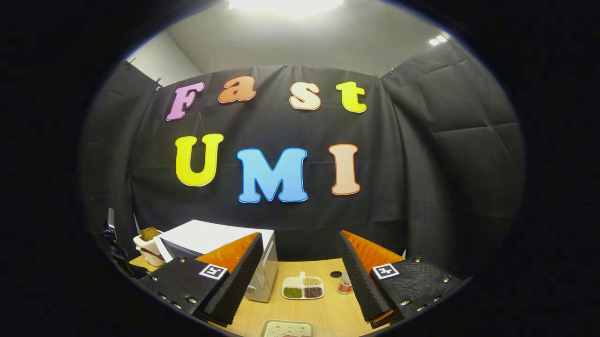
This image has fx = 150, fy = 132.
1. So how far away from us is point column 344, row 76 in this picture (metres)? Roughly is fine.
Around 0.77 m.
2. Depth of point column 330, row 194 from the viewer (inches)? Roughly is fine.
Looks like 27 in.
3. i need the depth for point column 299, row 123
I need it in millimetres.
704 mm or so.
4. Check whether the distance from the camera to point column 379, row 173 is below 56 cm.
no
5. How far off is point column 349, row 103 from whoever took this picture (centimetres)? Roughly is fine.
About 75 cm.
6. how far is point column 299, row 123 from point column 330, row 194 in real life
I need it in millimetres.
It comes to 420 mm.
